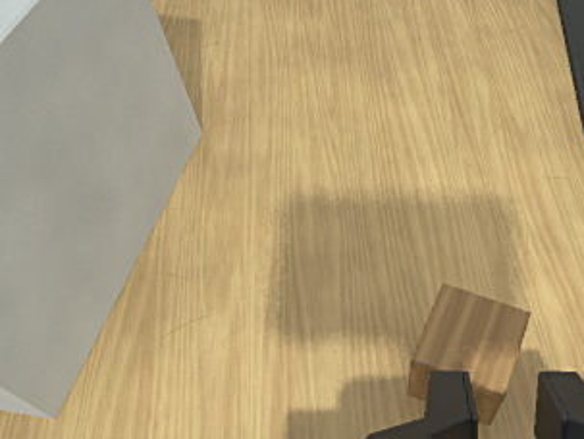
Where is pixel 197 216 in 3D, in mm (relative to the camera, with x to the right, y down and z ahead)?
(-38, 0, 252)

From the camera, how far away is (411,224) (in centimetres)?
23.3

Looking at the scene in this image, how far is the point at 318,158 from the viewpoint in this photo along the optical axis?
0.265 metres

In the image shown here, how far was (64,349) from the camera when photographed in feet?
0.666

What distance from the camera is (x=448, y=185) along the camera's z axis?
0.244m

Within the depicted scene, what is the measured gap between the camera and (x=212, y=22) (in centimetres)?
34.2

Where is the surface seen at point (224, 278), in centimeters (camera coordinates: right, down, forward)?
(-2.6, 2.5, 22.9)

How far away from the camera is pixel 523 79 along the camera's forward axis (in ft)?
0.929

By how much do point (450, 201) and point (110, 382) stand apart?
0.505 ft

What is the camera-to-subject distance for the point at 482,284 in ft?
0.684

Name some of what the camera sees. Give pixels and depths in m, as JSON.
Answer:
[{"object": "cube", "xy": [469, 345], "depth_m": 0.160}]

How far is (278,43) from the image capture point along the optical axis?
324mm
